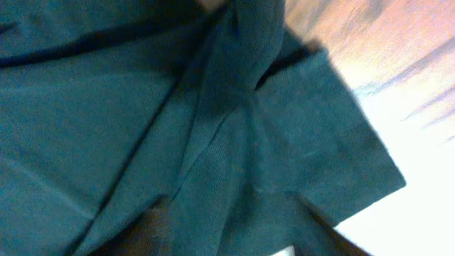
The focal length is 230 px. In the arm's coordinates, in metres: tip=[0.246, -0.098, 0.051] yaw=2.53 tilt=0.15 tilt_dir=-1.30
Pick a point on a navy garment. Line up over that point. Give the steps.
Navy garment: at (158, 109)
Going straight down, the gripper lands at: (236, 148)
Gap right in the picture ≈ -0.052 m
Gap up in the picture ≈ 0.025 m
Picture right, in the arm's axes = (cos(yaw), sin(yaw)) = (cos(2.53), sin(2.53)) = (-0.819, 0.574)
Picture up, in the arm's axes = (-sin(yaw), cos(yaw)) = (-0.574, -0.819)
Move = gap right × picture right + gap up × picture up = -0.052 × (-0.819, 0.574) + 0.025 × (-0.574, -0.819) = (0.028, -0.050) m
Target = tip + move = (0.246, -0.098) + (0.028, -0.050) = (0.274, -0.148) m
Length of the move = √(0.028² + (-0.050)²) = 0.057 m
Lined up already (within 0.02 m)? 0.057 ≥ 0.02, so no
